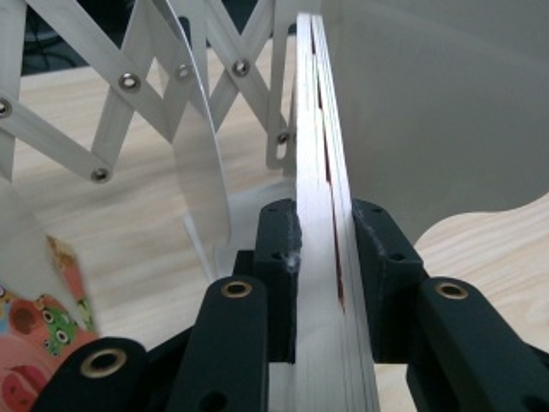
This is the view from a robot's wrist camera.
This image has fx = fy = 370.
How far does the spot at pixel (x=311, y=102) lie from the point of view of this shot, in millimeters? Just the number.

153

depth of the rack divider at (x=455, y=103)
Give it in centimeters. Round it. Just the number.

13

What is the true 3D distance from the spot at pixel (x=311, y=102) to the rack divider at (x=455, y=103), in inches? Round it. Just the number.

2

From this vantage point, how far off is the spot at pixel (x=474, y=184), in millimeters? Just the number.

135

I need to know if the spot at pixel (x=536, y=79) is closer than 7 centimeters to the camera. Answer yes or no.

No

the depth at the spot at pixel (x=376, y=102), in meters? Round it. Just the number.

0.17

